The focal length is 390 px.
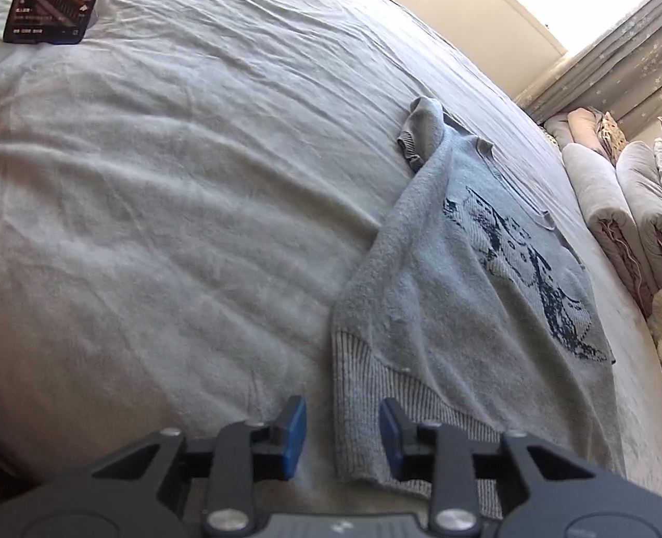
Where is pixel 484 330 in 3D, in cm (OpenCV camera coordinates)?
(11.5, 4.4, 27.4)

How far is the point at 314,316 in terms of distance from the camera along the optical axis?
198 millimetres

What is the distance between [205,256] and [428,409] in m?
0.14

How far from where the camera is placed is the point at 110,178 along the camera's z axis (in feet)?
0.56

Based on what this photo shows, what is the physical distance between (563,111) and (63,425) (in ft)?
9.16

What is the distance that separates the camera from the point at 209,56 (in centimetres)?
29.8

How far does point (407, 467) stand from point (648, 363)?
0.90 meters

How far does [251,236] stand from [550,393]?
0.28 metres

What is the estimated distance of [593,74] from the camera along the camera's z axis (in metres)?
1.86

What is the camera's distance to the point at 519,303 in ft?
1.09

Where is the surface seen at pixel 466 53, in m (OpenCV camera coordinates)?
(0.875, -1.467, 2.210)

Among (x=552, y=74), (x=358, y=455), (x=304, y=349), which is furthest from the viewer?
(x=552, y=74)

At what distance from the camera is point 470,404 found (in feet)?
0.73

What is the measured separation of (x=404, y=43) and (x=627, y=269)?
2.776ft

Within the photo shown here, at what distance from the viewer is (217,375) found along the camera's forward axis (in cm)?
15.0

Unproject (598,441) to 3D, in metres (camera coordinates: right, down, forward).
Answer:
(0.263, 0.161, 0.287)

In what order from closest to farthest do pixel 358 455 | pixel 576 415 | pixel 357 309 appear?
pixel 358 455 → pixel 357 309 → pixel 576 415

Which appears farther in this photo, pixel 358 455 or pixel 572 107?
pixel 572 107

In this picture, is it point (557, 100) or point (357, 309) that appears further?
point (557, 100)

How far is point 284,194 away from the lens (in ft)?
0.77

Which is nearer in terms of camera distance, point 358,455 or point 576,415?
point 358,455

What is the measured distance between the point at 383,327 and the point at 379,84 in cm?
39.4

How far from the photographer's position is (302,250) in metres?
0.22
